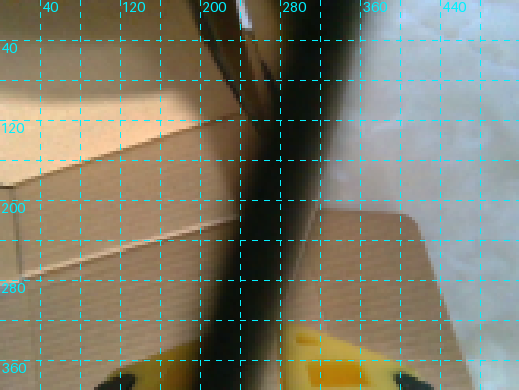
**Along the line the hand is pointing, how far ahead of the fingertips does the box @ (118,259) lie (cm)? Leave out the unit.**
7.3

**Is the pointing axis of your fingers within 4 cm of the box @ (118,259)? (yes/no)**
no

